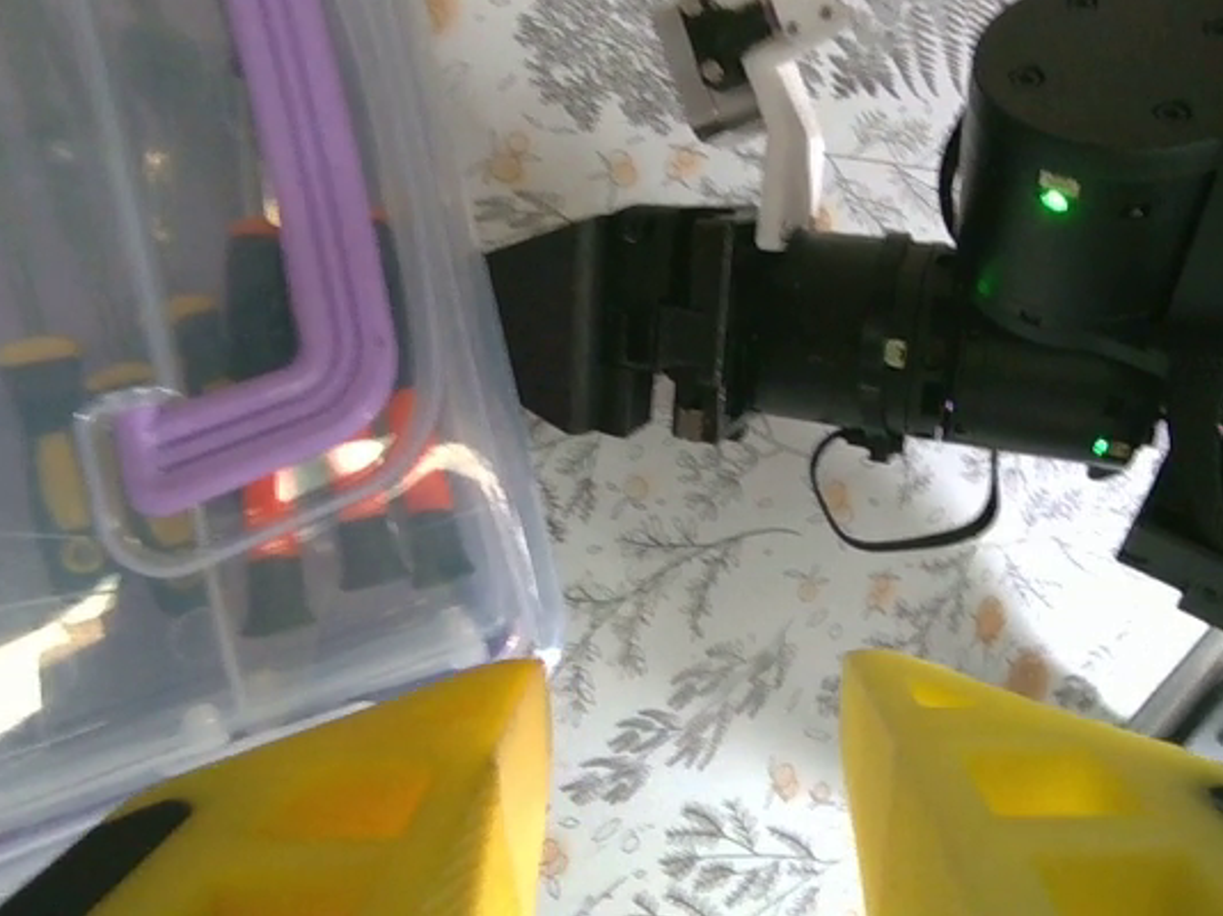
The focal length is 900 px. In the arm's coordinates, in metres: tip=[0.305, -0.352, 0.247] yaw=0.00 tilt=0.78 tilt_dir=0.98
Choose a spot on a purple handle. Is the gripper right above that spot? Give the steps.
Purple handle: at (198, 449)
Where the gripper would land: (432, 612)
Error right in the picture ≈ -0.049 m
Error up in the picture ≈ 0.034 m
Picture right, in the arm's axes = (cos(yaw), sin(yaw)) = (cos(0.00), sin(0.00)) = (1.000, 0.000)
Picture up, in the arm's axes = (-sin(yaw), cos(yaw)) = (0.000, 1.000)
Move = error right × picture right + error up × picture up = -0.049 × (1.000, 0.000) + 0.034 × (0.000, 1.000) = (-0.049, 0.034) m
Goal = tip + move = (0.305, -0.352) + (-0.049, 0.034) = (0.256, -0.318) m
Length of the move = √((-0.049)² + 0.034²) = 0.060 m
Lined up (within 0.02 m)? 0.060 ≥ 0.02, so no
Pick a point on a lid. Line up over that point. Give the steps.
Lid: at (319, 383)
Where the gripper would land: (432, 612)
Error right in the picture ≈ -0.029 m
Error up in the picture ≈ 0.047 m
Picture right, in the arm's axes = (cos(yaw), sin(yaw)) = (cos(0.00), sin(0.00)) = (1.000, 0.000)
Picture up, in the arm's axes = (-sin(yaw), cos(yaw)) = (0.000, 1.000)
Move = error right × picture right + error up × picture up = -0.029 × (1.000, 0.000) + 0.047 × (0.000, 1.000) = (-0.029, 0.047) m
Goal = tip + move = (0.305, -0.352) + (-0.029, 0.047) = (0.276, -0.305) m
Length of the move = √((-0.029)² + 0.047²) = 0.055 m
Lined up before moving (within 0.02 m)? 0.055 ≥ 0.02, so no
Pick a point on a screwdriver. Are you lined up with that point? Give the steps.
Screwdriver: at (257, 312)
Where the gripper would land: (432, 612)
Error right in the picture ≈ -0.041 m
Error up in the picture ≈ 0.061 m
Picture right, in the arm's axes = (cos(yaw), sin(yaw)) = (cos(0.00), sin(0.00)) = (1.000, 0.000)
Picture up, in the arm's axes = (-sin(yaw), cos(yaw)) = (0.000, 1.000)
Move = error right × picture right + error up × picture up = -0.041 × (1.000, 0.000) + 0.061 × (0.000, 1.000) = (-0.041, 0.061) m
Goal = tip + move = (0.305, -0.352) + (-0.041, 0.061) = (0.264, -0.291) m
Length of the move = √((-0.041)² + 0.061²) = 0.073 m
Lined up (within 0.02 m)? 0.073 ≥ 0.02, so no
